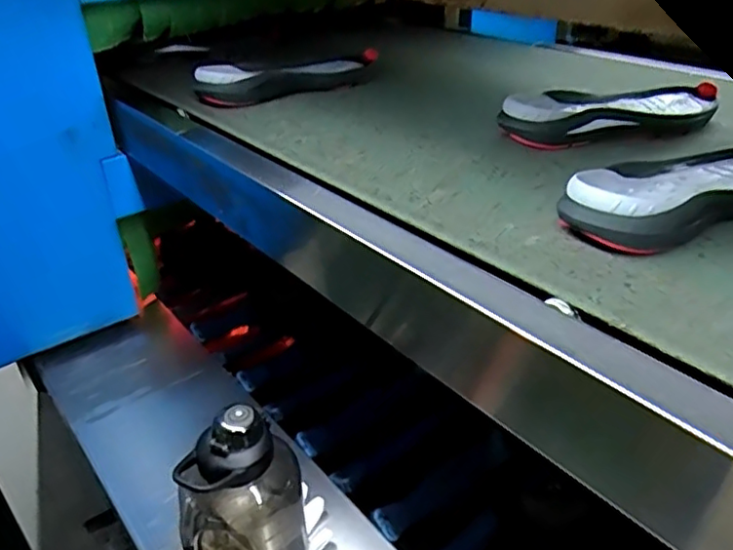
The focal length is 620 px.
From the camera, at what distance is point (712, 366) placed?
38.3 centimetres

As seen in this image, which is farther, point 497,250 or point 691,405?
point 497,250

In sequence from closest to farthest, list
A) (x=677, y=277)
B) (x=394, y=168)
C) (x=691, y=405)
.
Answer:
1. (x=691, y=405)
2. (x=677, y=277)
3. (x=394, y=168)

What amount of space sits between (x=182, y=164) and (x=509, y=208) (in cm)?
44.2

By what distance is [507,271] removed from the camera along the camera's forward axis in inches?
19.33

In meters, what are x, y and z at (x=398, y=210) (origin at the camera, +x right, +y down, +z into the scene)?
(0.030, -0.062, 0.588)

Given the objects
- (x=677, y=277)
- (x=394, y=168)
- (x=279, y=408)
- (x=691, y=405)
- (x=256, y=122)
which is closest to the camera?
(x=691, y=405)

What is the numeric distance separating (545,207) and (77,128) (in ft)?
2.240

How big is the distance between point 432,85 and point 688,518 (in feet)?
2.199

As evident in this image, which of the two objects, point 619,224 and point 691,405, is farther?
point 619,224

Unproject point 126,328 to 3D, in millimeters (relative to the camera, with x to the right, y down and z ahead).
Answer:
(-436, 96, 1134)

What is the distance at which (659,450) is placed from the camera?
0.779 m

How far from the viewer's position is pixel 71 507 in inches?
46.91

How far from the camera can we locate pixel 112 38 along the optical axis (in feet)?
2.941

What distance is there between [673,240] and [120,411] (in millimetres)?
807

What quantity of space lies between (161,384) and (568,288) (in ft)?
2.437

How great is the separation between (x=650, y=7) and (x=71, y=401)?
986mm

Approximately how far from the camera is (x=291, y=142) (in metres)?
0.743

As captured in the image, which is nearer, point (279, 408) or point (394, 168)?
point (394, 168)

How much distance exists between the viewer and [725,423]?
332mm

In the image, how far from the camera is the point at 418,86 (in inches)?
35.66

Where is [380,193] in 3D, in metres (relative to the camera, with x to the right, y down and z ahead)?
(0.014, -0.081, 0.616)

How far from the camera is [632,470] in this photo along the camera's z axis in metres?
0.794
